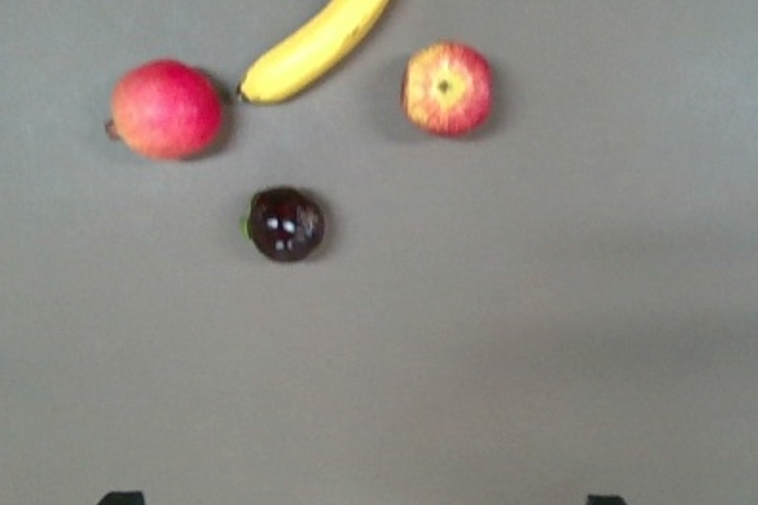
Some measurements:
If this camera image were flipped horizontally twice, which side of the fruits at pixel (286,226) would the apple at pixel (448,88) be on: right or left?
Answer:
Right
Sliding the apple at pixel (448,88) away from the fruits at pixel (286,226)? Push it left or right, as the camera sees it?
Answer:
Right
